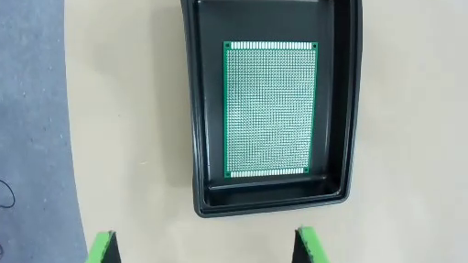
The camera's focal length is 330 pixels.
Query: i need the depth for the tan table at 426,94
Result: roughly 280mm
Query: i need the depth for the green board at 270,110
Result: roughly 275mm
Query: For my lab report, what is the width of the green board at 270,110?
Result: roughly 79mm
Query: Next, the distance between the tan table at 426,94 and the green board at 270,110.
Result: roughly 169mm
